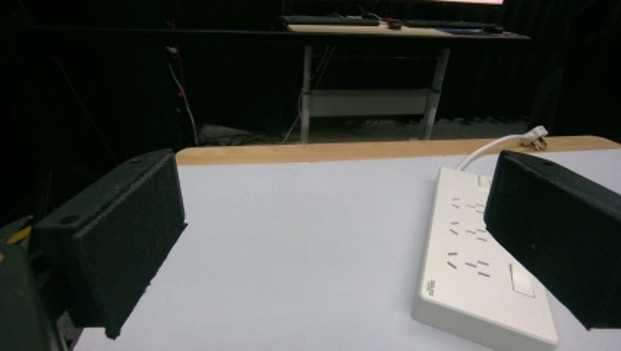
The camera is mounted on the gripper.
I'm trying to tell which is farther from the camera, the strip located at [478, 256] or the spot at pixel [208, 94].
the spot at pixel [208, 94]
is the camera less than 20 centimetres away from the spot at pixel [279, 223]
nope
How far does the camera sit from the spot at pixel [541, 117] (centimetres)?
136.2 centimetres
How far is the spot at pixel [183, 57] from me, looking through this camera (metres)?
1.911 metres
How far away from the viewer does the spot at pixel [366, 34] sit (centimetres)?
109.3 centimetres
